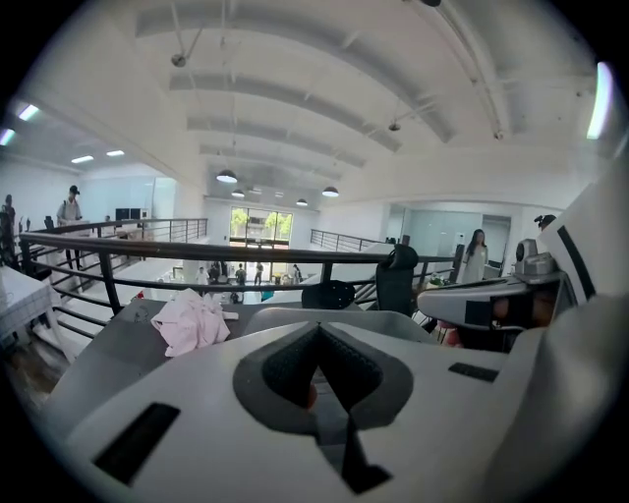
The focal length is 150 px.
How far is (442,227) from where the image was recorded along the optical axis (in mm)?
3943

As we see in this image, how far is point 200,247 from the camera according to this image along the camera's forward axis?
24.74 inches

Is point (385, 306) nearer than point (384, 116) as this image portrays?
Yes

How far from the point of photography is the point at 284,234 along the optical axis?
6.821m

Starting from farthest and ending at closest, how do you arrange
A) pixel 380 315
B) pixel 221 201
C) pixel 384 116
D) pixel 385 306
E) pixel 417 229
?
pixel 221 201 → pixel 417 229 → pixel 384 116 → pixel 385 306 → pixel 380 315

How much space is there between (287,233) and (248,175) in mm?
3055

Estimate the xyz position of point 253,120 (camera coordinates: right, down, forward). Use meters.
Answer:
(-1.608, -3.260, 2.898)

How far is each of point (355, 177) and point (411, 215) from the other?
2529mm

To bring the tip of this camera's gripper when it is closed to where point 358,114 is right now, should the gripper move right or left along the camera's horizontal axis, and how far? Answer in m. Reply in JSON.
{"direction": "right", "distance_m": 0.914}

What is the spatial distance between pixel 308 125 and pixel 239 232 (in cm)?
509.6

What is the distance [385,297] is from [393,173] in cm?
426.7

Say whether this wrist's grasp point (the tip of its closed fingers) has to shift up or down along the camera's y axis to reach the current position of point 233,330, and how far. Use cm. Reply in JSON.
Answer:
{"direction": "down", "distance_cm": 25.7}

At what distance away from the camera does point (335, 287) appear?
0.833m

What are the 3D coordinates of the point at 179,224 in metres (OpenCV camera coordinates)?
(-4.468, -0.777, 3.789)

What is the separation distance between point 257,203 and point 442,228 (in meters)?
7.180

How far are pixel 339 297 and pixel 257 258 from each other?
50.6cm

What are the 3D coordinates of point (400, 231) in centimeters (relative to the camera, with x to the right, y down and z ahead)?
(307.2, -61.9, 497.7)

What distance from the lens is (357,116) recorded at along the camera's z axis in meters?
2.622

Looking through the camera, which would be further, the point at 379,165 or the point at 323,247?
the point at 323,247

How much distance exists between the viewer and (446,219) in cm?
381.4

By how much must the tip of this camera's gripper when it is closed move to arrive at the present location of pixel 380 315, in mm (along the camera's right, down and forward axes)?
(157, 120, 233)

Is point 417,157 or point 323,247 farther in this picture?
point 323,247

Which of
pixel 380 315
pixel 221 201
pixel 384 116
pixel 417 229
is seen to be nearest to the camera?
pixel 380 315

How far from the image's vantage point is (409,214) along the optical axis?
4868 millimetres

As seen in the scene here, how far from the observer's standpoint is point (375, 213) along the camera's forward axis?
4.554 metres

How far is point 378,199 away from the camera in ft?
14.031

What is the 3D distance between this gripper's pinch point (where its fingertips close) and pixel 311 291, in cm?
70.2
